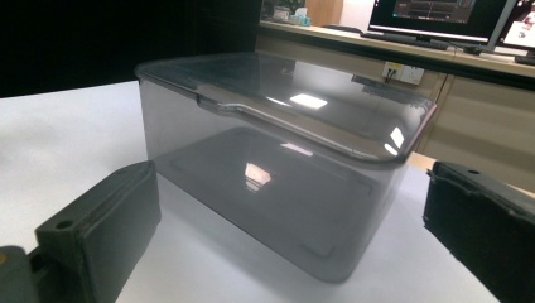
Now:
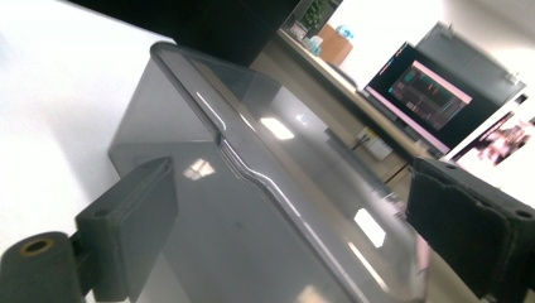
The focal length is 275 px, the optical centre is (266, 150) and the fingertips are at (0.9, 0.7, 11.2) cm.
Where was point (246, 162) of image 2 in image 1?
[220, 101]
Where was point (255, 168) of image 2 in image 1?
[228, 102]
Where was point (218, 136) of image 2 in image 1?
[198, 98]
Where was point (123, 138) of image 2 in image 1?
[153, 148]
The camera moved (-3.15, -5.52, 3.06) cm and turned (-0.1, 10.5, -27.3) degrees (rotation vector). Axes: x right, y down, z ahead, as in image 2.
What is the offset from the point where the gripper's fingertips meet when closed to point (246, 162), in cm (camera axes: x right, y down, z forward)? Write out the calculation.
Same point in image 1: (220, 101)
Lens distortion: small
With the camera's turn undone = (220, 101) rotated by (0.1, -10.5, 27.3) degrees = (197, 70)
Disparity in y = 70 - 162 = -92 px
Pixels from centre = 70 - 150 = -80 px
Depth = (focal length · move down - pixels from centre · move ahead) / disparity = (275 · (-5.52) - (-80) · 3.06) / (-92) = (-1518 - (-244.8)) / (-92) = -1273.2 / (-92) = 13.8 cm
Right of the camera = (x - centre x) · depth / focal length = (246 - 266) · 13.8 / 275 = -1.0 cm
Down from the camera = (y - centre y) · depth / focal length = (162 - 150) · 13.8 / 275 = 0.6 cm
Offset = (right, down, depth) - fingertips = (-1.0, 0.6, 13.8) - (0.9, 0.7, 11.2) = (-1.9, -0.1, 2.6) cm
Between the fingers? no
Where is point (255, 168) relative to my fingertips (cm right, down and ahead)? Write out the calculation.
Same point in image 1: (228, 102)
Lens distortion: small
With the camera's turn undone = (228, 102) rotated by (0.1, -10.5, 27.3) degrees = (205, 75)
Disparity in y = 75 - 168 = -93 px
Pixels from centre = 75 - 150 = -75 px
Depth = (focal length · move down - pixels from centre · move ahead) / disparity = (275 · (-5.52) - (-75) · 3.06) / (-93) = (-1518 - (-229.5)) / (-93) = -1288.5 / (-93) = 13.9 cm
Right of the camera = (x - centre x) · depth / focal length = (255 - 266) · 13.9 / 275 = -0.6 cm
Down from the camera = (y - centre y) · depth / focal length = (168 - 150) · 13.9 / 275 = 0.9 cm
Offset = (right, down, depth) - fingertips = (-0.6, 0.9, 13.9) - (0.9, 0.7, 11.2) = (-1.5, 0.2, 2.7) cm
Between the fingers? no
